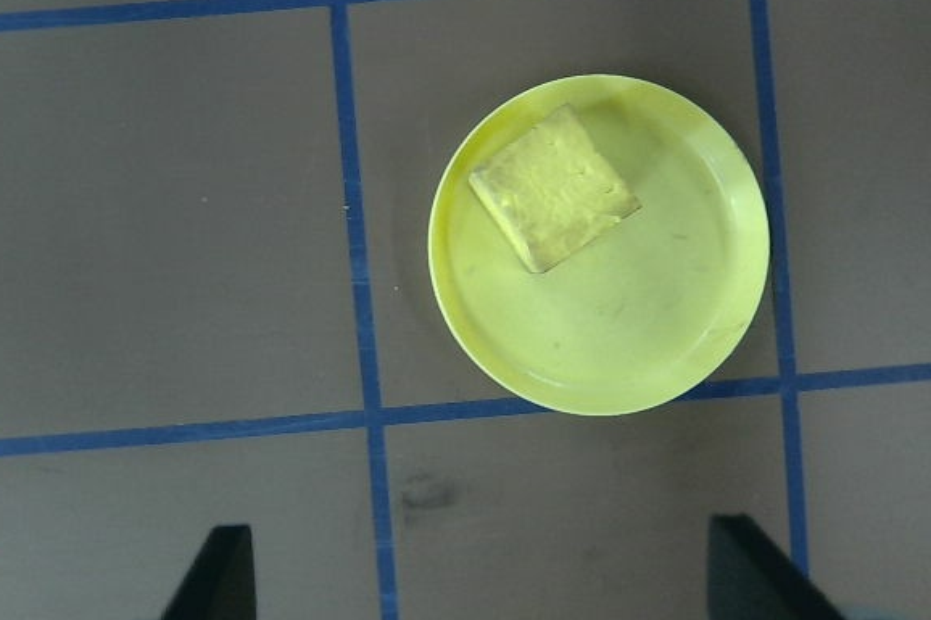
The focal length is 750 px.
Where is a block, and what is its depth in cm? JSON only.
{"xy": [554, 187], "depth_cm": 35.9}
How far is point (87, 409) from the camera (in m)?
0.417
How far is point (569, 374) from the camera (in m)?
0.415
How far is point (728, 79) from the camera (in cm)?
41.6
